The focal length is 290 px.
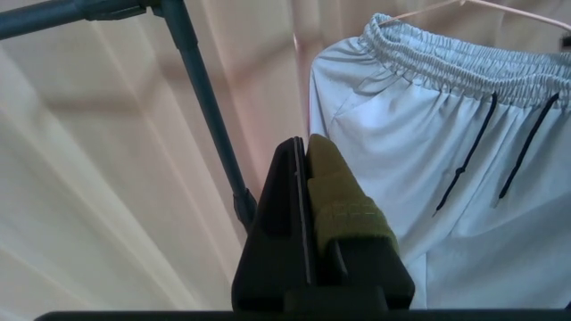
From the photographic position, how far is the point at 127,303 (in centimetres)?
74.9

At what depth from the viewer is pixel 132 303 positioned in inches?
29.75

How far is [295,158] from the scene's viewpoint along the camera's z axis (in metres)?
0.11

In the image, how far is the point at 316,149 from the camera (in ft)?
0.38
